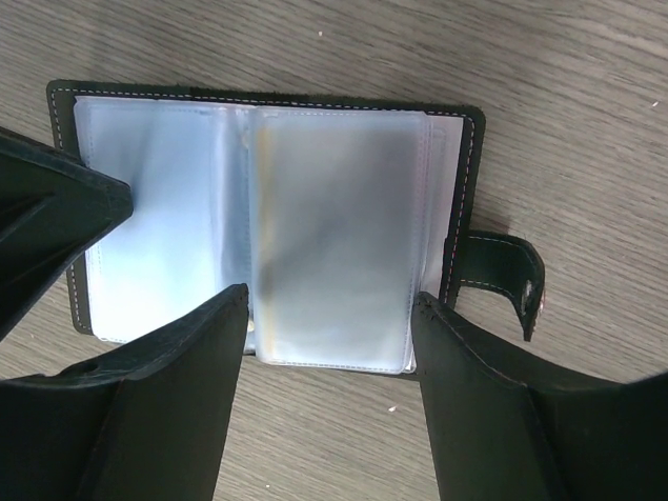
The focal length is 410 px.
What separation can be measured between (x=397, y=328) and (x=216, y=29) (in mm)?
121

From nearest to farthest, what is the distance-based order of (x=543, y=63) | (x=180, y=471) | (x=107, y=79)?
1. (x=180, y=471)
2. (x=543, y=63)
3. (x=107, y=79)

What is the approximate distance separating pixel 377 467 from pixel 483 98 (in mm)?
157

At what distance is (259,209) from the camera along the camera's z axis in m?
0.14

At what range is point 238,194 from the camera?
0.15 metres

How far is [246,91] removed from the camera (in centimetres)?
14.3

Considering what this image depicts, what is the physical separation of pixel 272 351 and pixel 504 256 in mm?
90

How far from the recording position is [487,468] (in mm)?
77

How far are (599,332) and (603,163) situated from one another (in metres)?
0.06

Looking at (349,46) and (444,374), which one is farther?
(349,46)

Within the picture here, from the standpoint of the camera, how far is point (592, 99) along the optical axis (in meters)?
0.13

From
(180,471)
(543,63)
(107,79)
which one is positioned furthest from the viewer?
(107,79)

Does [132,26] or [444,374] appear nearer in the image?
[444,374]

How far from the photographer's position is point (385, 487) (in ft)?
0.61

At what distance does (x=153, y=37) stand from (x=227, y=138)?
0.04m

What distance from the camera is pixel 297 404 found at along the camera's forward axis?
0.18 m

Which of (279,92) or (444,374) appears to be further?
(279,92)

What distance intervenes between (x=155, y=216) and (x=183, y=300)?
0.114 feet

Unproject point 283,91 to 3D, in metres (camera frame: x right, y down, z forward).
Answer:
(-0.017, -0.055, 0.141)

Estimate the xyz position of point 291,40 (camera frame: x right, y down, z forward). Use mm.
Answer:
(-14, -70, 136)

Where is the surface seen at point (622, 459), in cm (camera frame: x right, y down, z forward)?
(3.3, 2.4, 4.6)

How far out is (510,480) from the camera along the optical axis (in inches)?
2.77

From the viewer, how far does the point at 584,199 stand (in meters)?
0.14
